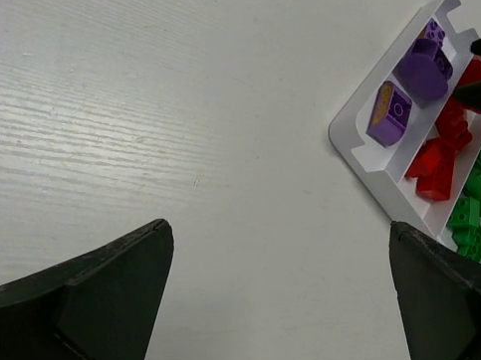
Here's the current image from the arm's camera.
<question>Find the distance between the purple lego at (392, 107) and the camera.
Options: 39.6 centimetres | 86.4 centimetres</question>
<answer>39.6 centimetres</answer>
<question>Find the distance between the white tray and the camera.
Options: 37.2 centimetres | 236.6 centimetres | 68.9 centimetres | 127.7 centimetres</question>
<answer>37.2 centimetres</answer>
<question>Give the true size of the purple lego at (392, 107) along its longest axis.
Options: 13.1 centimetres | 6.0 centimetres</question>
<answer>6.0 centimetres</answer>
